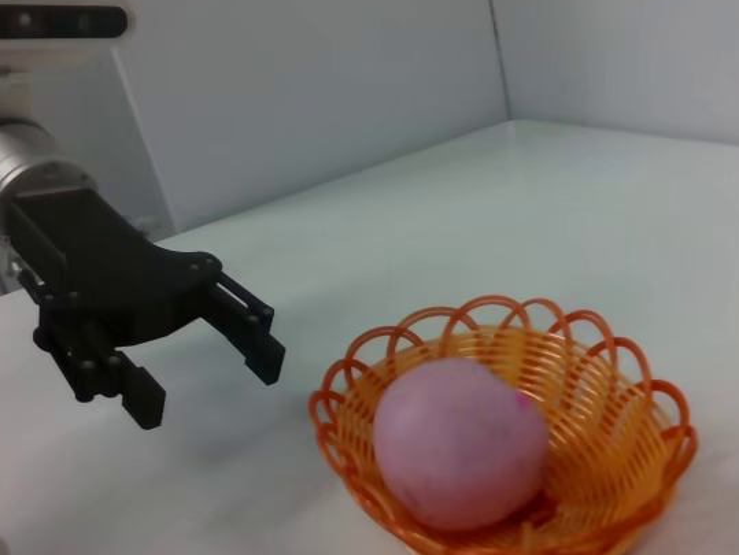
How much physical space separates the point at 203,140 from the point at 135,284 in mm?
487

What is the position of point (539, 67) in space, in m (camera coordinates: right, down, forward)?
(0.175, -0.216, 0.865)

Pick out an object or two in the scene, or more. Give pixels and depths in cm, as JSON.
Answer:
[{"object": "basket", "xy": [623, 414], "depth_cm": 31.8}]

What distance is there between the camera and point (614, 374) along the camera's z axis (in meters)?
0.328

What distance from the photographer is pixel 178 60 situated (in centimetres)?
81.2

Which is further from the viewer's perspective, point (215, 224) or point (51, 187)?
point (215, 224)

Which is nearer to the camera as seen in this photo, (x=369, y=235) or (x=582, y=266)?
(x=582, y=266)

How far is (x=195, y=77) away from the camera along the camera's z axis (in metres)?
0.822

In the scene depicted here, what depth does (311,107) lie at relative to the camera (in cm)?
87.4

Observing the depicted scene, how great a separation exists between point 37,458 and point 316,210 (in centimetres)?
40.3

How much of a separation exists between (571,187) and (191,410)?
0.366 metres

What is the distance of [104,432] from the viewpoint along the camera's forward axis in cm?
46.2

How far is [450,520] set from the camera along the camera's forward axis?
0.290 m

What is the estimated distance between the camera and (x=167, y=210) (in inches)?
33.92

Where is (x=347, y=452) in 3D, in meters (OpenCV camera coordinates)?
(-0.009, 0.073, 0.342)

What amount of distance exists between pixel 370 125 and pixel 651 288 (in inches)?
19.53

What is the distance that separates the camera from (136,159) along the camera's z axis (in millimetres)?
871

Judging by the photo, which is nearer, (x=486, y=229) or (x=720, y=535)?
(x=720, y=535)
